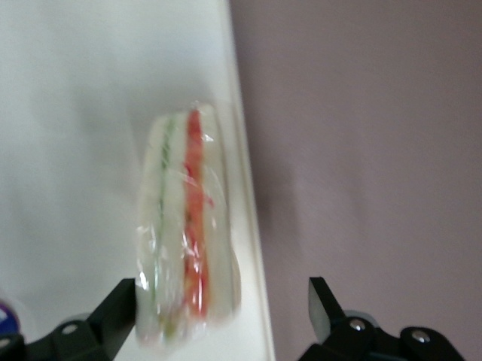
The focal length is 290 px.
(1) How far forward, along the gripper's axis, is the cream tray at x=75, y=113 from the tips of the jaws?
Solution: Along where the gripper points, the separation between its tips and the cream tray at x=75, y=113 is 8.0 cm.
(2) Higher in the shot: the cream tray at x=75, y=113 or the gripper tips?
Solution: The cream tray at x=75, y=113 is higher in the shot.
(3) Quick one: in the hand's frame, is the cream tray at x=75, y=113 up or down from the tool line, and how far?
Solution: In the end effector's frame, the vertical correction needed to align with the cream tray at x=75, y=113 is 9.6 cm up.
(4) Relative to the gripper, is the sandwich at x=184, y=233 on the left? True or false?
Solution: true
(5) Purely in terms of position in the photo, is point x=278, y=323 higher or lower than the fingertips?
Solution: Point x=278, y=323 is lower in the photo.
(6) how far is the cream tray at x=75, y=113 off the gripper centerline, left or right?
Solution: Compared with the fingertips, the cream tray at x=75, y=113 sits off to the side by 12.1 cm left.
